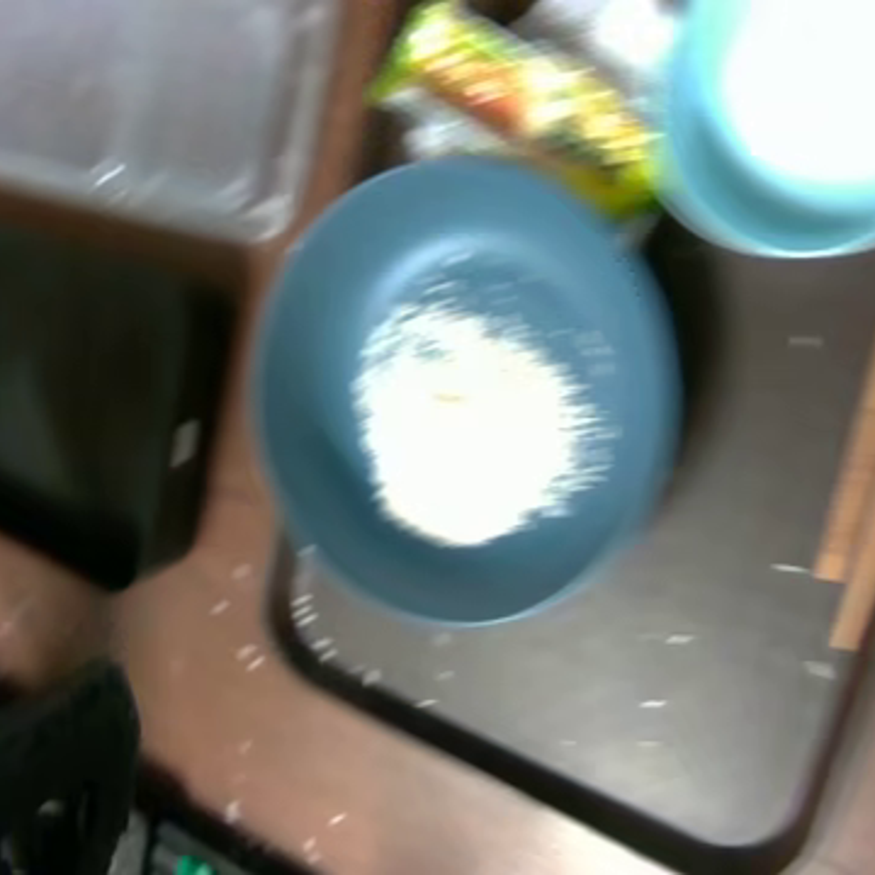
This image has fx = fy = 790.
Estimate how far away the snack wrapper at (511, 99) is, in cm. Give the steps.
Real size ≈ 12.4 cm
Endpoints: (396, 43), (647, 166)
Apparent size = √((647 − 396)² + (166 − 43)²) = 280 px
Distance = focal length × real size ÷ apparent size = 790 × 12.4 ÷ 280 = 35.0 cm
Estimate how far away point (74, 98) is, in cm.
48.2
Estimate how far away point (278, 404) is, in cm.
38.4
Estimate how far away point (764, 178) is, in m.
0.330
